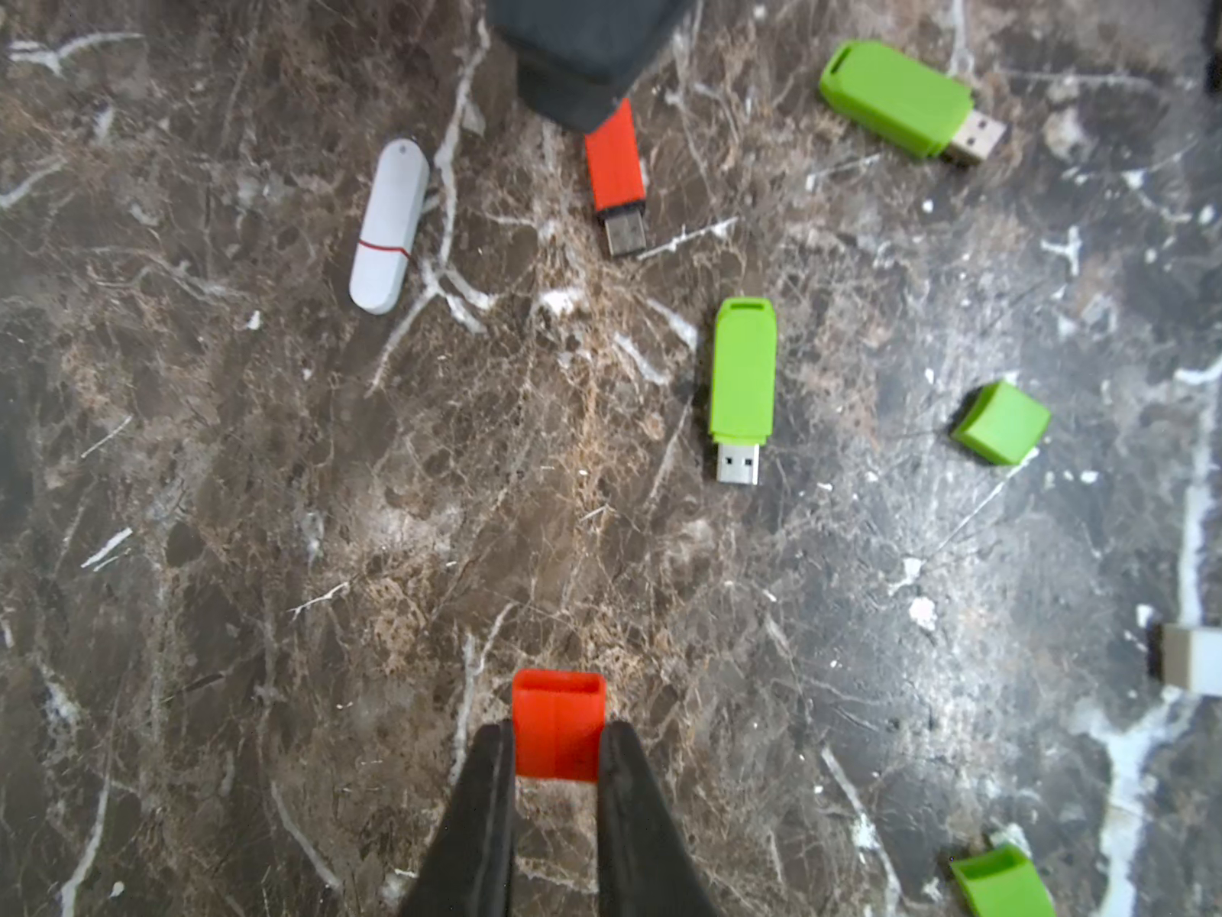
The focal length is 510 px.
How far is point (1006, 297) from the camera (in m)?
0.159
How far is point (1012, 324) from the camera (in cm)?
15.8
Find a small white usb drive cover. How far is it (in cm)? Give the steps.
Position in the image: (395, 205)
Edges: (369, 311), (409, 140)
Size in pixels = √((409 − 369)² + (311 − 140)²) = 176 px
Real size ≈ 6.1 cm
Depth = focal length × real size / size in pixels = 510 × 6.1 / 176 = 17.7 cm
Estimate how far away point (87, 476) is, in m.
0.209
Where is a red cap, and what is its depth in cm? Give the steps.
Position in the image: (557, 701)
Edges: (513, 722), (601, 728)
Size in pixels = √((601 − 513)² + (728 − 722)²) = 88 px
Real size ≈ 1.6 cm
Depth = focal length × real size / size in pixels = 510 × 1.6 / 88 = 9.3 cm
